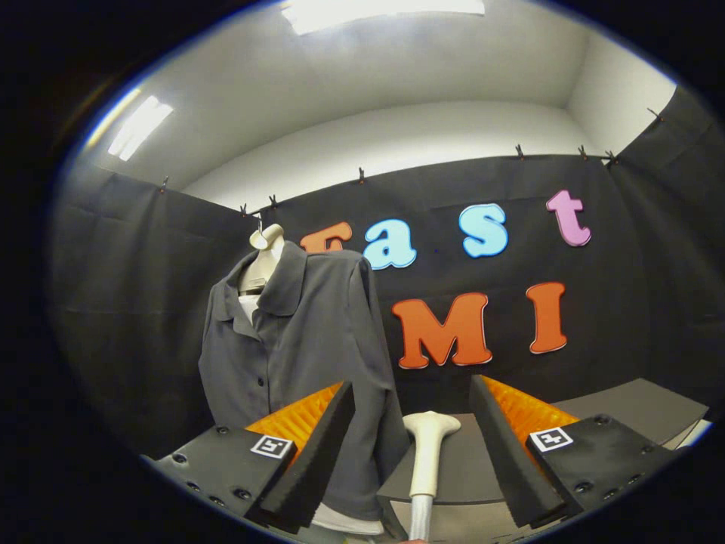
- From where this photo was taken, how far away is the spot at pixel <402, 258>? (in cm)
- It's roughly 105 cm from the lens.
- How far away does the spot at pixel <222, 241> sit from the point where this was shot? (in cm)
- Somewhere near 120 cm.
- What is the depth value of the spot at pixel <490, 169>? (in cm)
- 98 cm or so.
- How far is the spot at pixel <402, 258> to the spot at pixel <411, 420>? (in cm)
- roughly 78 cm
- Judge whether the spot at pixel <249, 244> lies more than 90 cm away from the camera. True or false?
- True.
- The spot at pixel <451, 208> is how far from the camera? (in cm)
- The depth is 101 cm.
